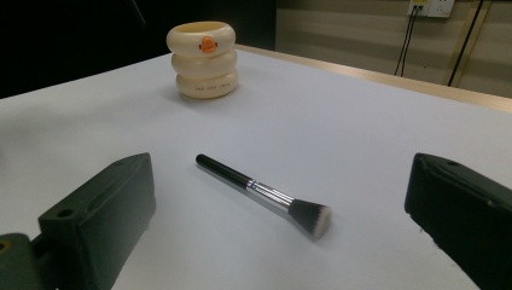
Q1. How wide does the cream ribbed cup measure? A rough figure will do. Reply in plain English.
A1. About 0.10 metres across.

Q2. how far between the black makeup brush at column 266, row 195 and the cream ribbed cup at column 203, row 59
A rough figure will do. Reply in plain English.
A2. 0.23 metres or so.

